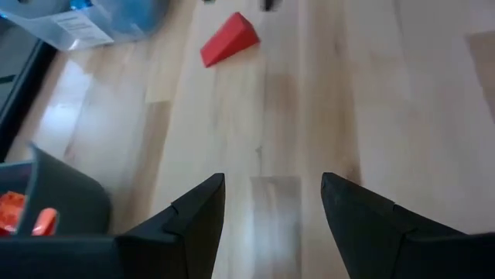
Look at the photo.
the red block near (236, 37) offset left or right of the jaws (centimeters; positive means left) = +2.4
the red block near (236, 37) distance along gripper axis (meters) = 0.176
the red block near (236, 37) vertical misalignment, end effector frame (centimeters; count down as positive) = -6.9
